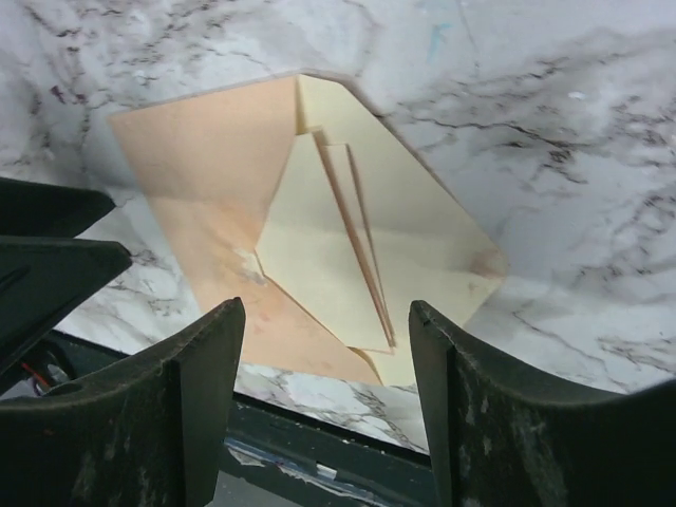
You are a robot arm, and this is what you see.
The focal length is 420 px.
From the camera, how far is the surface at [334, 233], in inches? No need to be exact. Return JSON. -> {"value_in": 7}
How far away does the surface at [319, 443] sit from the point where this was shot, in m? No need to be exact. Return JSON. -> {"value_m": 0.30}
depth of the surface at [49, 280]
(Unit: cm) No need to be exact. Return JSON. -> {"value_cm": 16}
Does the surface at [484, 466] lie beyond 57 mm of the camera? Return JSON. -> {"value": true}
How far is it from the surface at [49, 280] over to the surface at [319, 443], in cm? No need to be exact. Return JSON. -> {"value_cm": 21}
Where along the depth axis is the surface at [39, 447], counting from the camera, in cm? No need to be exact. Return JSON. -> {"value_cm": 5}
